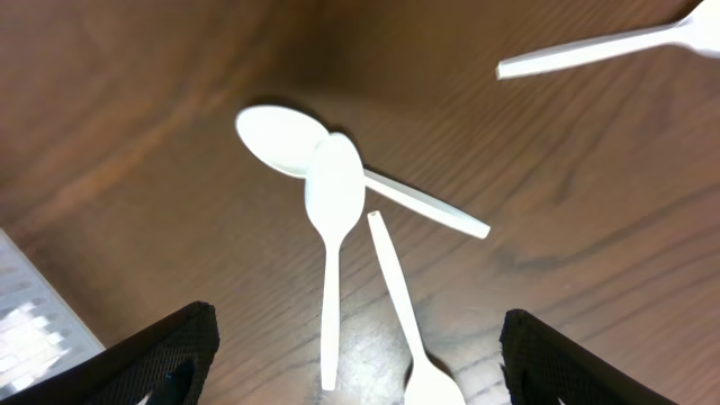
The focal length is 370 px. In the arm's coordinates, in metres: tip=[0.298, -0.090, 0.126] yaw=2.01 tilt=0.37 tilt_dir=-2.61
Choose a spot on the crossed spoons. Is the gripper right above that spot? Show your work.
Crossed spoons: at (332, 214)
Going straight down, the gripper lands at: (366, 242)
Offset right in the image ≈ -0.021 m
Offset up in the image ≈ 0.018 m
Image right, in the arm's axes = (cos(yaw), sin(yaw)) = (cos(2.01), sin(2.01)) = (-0.425, 0.905)
Image up, in the arm's axes = (-sin(yaw), cos(yaw)) = (-0.905, -0.425)
Move = offset right × image right + offset up × image up = -0.021 × (-0.425, 0.905) + 0.018 × (-0.905, -0.425) = (-0.007, -0.027) m
Target = tip + move = (0.298, -0.090) + (-0.007, -0.027) = (0.291, -0.117) m
Distance to move = √((-0.007)² + (-0.027)²) = 0.028 m
Lined up (within 0.02 m)? 0.028 ≥ 0.02, so no
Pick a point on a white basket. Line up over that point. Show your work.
White basket: at (28, 304)
Going straight down, the gripper lands at: (366, 242)
Offset right in the image ≈ -0.226 m
Offset up in the image ≈ -0.044 m
Image right, in the arm's axes = (cos(yaw), sin(yaw)) = (cos(2.01), sin(2.01)) = (-0.425, 0.905)
Image up, in the arm's axes = (-sin(yaw), cos(yaw)) = (-0.905, -0.425)
Move = offset right × image right + offset up × image up = -0.226 × (-0.425, 0.905) + (-0.044) × (-0.905, -0.425) = (0.136, -0.186) m
Target = tip + move = (0.298, -0.090) + (0.136, -0.186) = (0.434, -0.276) m
Distance to move = √(0.136² + (-0.186)²) = 0.230 m
Already lined up (within 0.02 m)? 0.230 ≥ 0.02, so no
